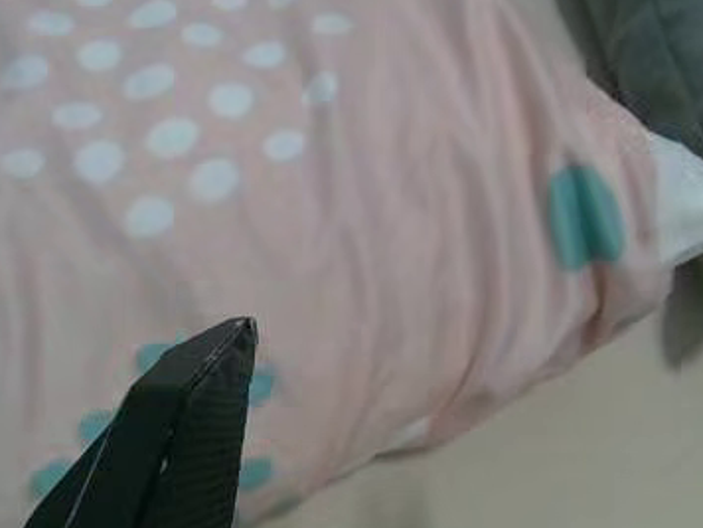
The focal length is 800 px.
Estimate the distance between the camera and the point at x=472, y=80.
Approximately 27.4 cm
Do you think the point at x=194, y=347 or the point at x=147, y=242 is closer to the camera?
The point at x=194, y=347
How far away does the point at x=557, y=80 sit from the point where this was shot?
Approximately 27.7 cm
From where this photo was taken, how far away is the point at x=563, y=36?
Approximately 50.1 cm
